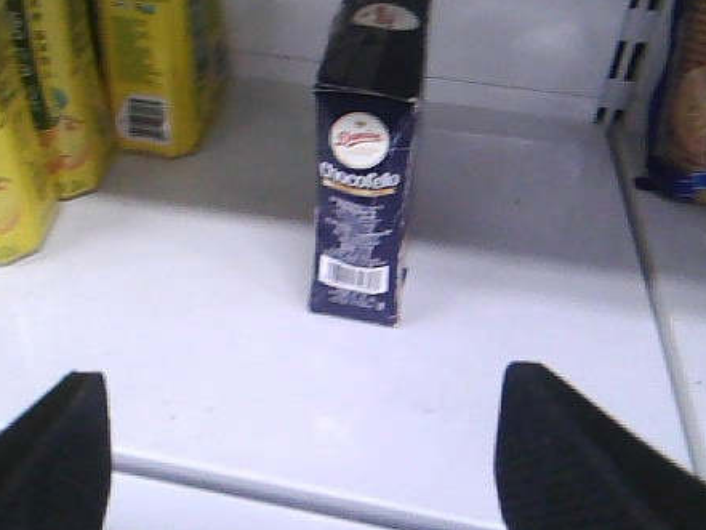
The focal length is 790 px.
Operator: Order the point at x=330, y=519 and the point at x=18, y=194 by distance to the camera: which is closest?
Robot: The point at x=330, y=519
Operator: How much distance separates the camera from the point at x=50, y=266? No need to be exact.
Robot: Roughly 15 in
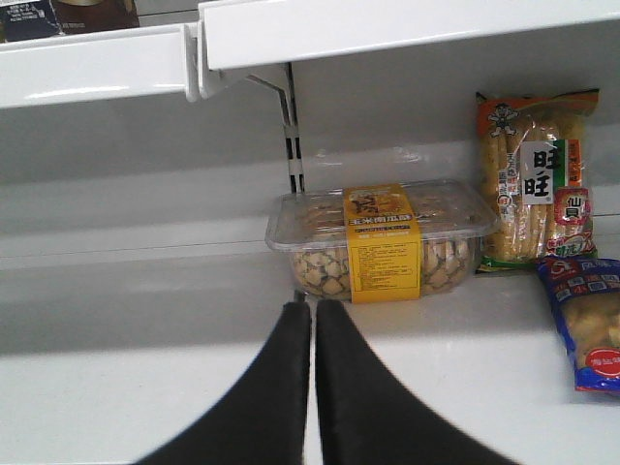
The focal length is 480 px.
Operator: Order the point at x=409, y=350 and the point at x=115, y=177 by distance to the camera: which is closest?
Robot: The point at x=409, y=350
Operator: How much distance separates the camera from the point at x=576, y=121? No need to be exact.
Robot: Roughly 21 in
